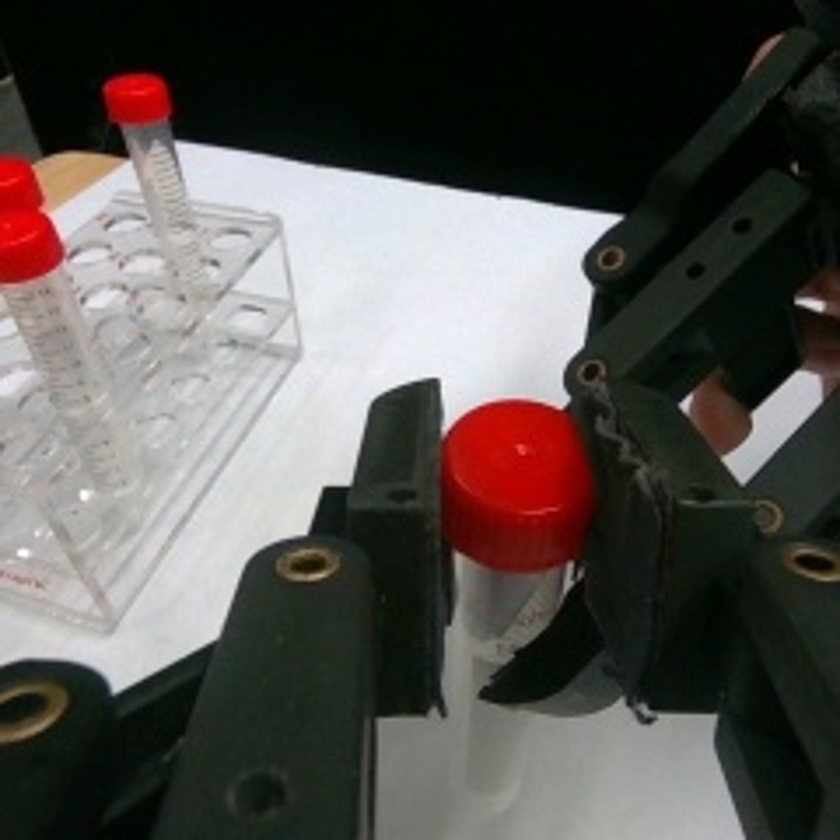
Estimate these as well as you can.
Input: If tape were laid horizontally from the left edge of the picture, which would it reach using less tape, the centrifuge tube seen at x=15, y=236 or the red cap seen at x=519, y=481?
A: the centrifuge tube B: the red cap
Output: A
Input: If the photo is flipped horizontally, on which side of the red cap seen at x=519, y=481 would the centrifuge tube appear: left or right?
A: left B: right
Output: B
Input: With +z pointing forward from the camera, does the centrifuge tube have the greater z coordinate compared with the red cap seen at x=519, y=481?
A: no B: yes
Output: B
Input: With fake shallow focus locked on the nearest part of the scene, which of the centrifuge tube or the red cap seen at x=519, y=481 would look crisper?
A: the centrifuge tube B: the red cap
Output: B
